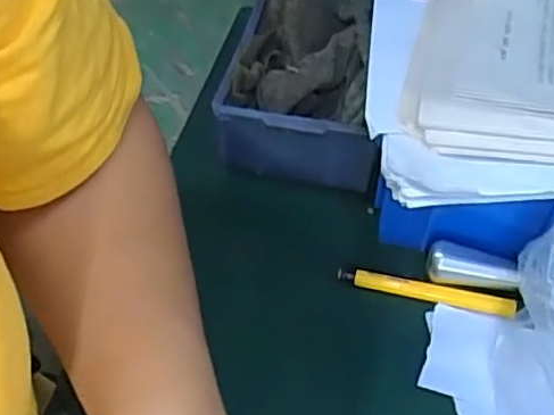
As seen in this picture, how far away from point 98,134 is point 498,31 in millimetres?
199

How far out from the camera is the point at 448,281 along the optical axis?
0.352 m

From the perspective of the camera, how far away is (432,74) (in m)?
0.322

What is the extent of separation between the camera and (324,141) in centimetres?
37.1

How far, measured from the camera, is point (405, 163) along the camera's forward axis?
11.39 inches

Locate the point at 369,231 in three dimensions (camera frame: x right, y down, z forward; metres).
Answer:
(0.052, 0.014, 0.387)

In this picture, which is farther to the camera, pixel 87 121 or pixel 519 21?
pixel 519 21

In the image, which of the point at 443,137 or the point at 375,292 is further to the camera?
the point at 375,292

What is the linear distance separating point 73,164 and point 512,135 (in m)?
0.175

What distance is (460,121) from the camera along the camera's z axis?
0.289 meters

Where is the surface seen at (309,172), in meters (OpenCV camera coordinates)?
(0.019, -0.020, 0.401)

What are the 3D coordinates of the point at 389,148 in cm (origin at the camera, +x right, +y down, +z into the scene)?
(4.9, -2.5, 29.9)

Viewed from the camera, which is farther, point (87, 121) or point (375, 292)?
point (375, 292)

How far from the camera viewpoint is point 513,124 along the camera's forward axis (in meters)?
0.284

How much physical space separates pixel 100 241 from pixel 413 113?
0.475 ft

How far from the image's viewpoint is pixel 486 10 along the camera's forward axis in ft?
1.137

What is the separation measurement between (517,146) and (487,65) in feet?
0.173

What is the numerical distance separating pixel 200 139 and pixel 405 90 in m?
0.154

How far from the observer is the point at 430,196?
27.9 centimetres

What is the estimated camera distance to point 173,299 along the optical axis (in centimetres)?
25.7

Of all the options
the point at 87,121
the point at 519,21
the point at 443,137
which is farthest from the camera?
the point at 519,21

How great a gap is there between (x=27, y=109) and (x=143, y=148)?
3.42 inches

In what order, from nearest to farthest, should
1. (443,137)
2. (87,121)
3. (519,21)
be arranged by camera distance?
(87,121)
(443,137)
(519,21)
